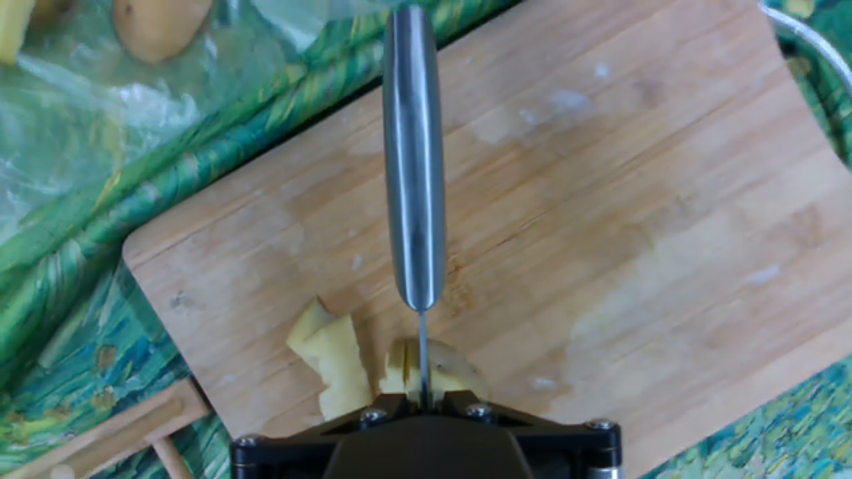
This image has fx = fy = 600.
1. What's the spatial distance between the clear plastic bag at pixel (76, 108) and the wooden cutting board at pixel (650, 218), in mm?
294 millimetres
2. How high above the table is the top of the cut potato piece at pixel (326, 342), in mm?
27 millimetres
